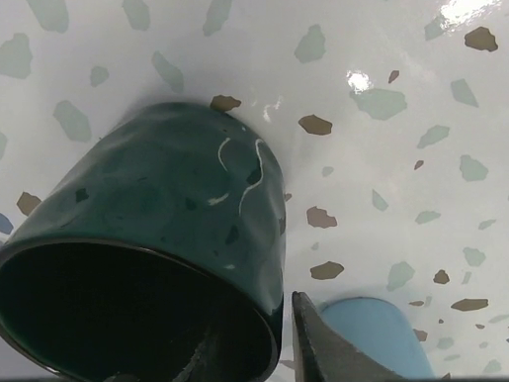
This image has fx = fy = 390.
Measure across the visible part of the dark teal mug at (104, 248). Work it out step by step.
Physical size ~ 7.8 cm
Edge pixels: (3, 245), (283, 255)
Size in the image = sqrt((283 - 3)**2 + (255 - 245)**2) = 280 px
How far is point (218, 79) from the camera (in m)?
0.147
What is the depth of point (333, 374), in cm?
7.2
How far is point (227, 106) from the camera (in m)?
0.154
